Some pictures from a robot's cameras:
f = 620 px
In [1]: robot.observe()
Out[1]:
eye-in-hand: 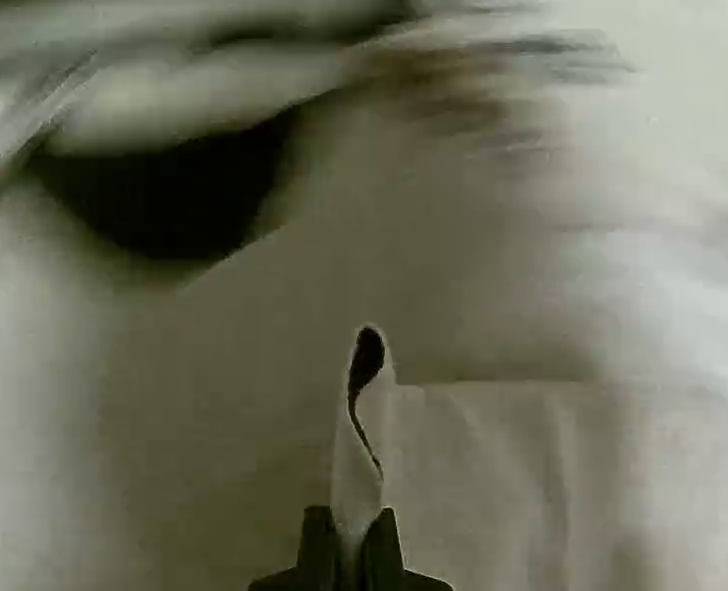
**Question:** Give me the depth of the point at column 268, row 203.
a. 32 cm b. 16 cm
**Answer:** b.

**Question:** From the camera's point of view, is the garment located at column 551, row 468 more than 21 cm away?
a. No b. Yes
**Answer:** a.

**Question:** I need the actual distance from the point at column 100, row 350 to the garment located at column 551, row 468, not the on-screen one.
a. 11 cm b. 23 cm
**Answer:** a.

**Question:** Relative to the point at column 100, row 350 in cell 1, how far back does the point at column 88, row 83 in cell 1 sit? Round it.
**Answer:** 3 cm

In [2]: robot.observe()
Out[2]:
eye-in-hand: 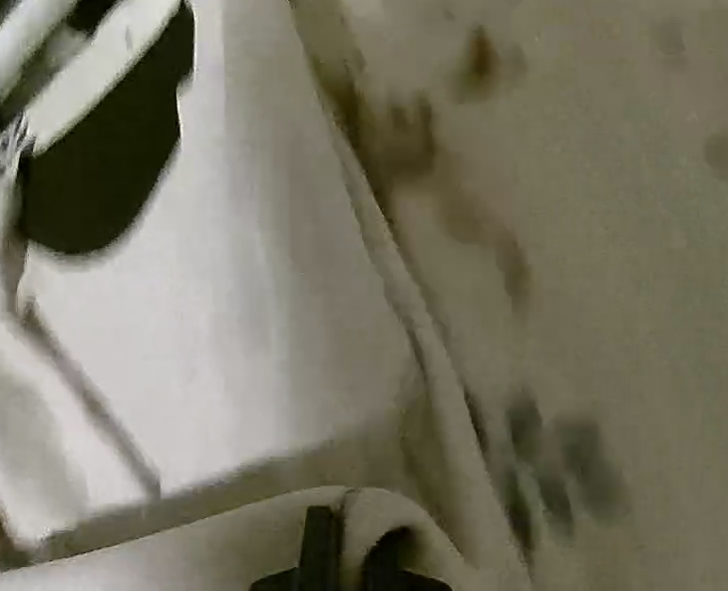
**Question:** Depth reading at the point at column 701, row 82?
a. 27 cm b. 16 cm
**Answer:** b.

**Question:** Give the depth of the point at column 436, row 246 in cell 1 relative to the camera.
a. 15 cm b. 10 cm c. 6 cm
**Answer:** a.

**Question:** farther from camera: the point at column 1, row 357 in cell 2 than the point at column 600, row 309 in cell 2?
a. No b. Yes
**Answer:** b.

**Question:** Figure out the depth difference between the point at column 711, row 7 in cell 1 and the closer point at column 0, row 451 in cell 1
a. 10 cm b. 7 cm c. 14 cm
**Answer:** b.

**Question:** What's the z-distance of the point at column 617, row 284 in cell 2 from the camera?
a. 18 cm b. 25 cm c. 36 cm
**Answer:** a.

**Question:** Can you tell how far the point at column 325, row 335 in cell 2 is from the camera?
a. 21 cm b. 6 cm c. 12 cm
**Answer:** a.

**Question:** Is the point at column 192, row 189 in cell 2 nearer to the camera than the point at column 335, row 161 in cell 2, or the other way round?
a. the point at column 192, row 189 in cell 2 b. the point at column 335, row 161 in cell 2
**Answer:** b.

